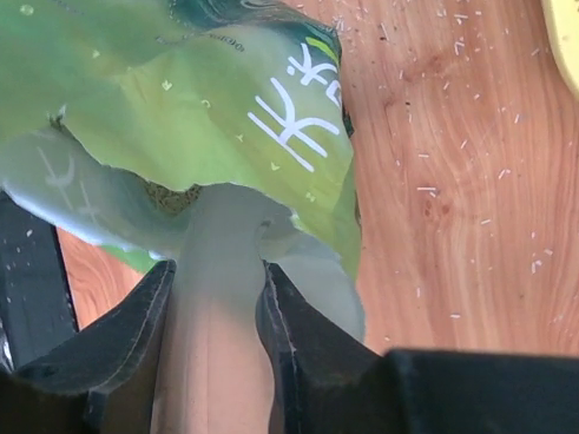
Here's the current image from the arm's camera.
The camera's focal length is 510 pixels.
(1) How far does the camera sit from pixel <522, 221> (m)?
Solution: Approx. 0.344 m.
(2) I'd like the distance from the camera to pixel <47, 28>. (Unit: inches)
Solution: Approx. 4.0 in.
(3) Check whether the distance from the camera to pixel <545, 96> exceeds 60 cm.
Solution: No.
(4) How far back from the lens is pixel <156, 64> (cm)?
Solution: Approx. 11.3 cm.
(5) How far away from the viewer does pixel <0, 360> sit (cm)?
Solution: Approx. 38.3 cm.
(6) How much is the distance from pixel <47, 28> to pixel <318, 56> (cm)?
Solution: Approx. 7.4 cm.
